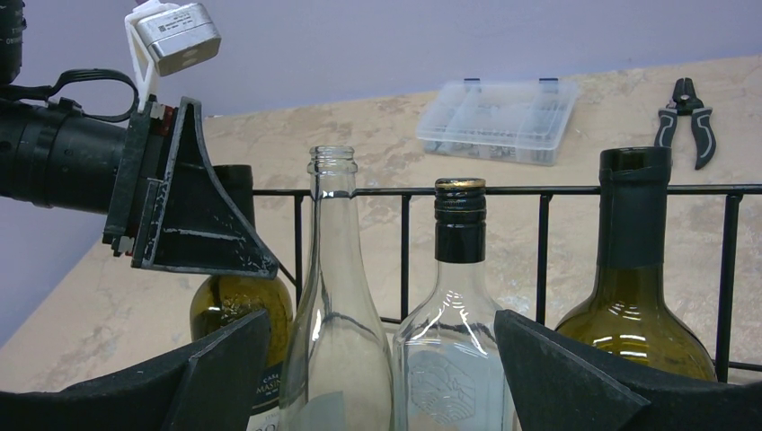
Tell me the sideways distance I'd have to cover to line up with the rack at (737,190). Right: 17 centimeters
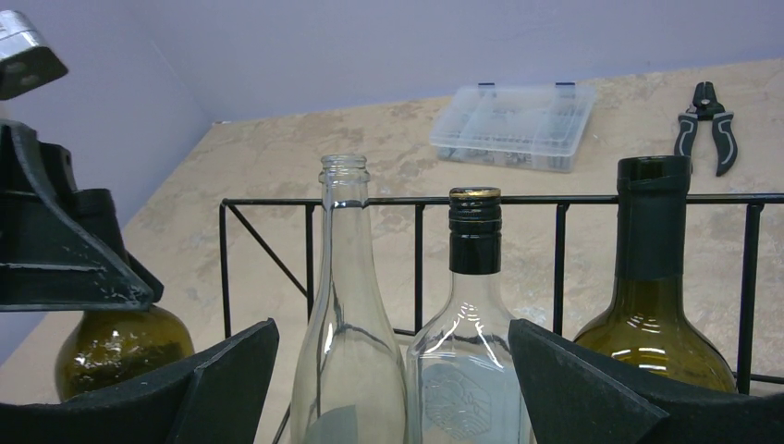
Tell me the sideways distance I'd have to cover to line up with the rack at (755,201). Right: 17 centimeters
